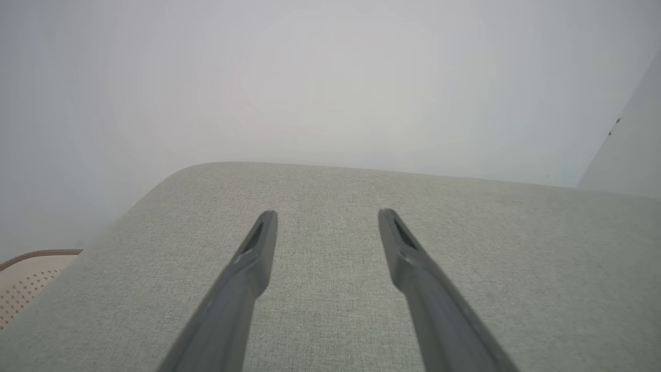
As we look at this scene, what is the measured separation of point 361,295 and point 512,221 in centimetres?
23.5

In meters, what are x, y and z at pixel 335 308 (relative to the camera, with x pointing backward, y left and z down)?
(-0.219, -0.009, 0.116)

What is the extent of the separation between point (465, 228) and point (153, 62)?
57.9 centimetres

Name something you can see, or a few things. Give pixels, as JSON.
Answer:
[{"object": "beige perforated basket", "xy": [25, 279]}]

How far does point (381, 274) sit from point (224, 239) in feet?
0.58

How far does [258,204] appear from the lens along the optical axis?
34.4cm

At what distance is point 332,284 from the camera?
9.39 inches

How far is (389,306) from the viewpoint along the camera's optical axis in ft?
0.73

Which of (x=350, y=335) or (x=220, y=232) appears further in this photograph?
(x=220, y=232)

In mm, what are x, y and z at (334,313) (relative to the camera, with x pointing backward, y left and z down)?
(-215, -8, 118)

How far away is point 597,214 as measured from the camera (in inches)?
13.89

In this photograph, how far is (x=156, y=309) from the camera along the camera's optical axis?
0.21 m

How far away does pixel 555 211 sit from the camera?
35.0cm

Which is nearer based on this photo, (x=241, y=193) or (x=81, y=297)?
(x=81, y=297)

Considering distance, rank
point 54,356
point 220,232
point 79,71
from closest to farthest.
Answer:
point 54,356, point 220,232, point 79,71

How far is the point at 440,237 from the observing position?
0.29 meters

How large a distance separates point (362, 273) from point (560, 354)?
177 millimetres

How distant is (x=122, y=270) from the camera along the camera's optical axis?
0.804 feet
